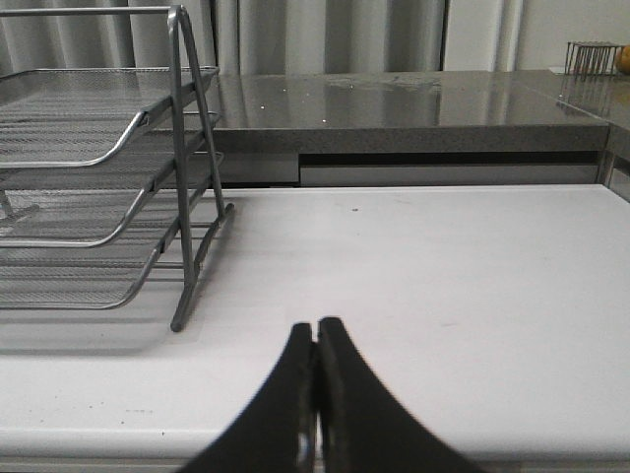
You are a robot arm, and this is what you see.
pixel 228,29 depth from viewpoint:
123.3 centimeters.
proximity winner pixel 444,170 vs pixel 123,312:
Pixel 123,312.
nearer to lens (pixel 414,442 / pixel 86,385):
Pixel 414,442.
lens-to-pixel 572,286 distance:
49.4 centimeters.
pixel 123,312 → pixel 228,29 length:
96.4 centimeters.
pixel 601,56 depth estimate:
109.9 centimeters.
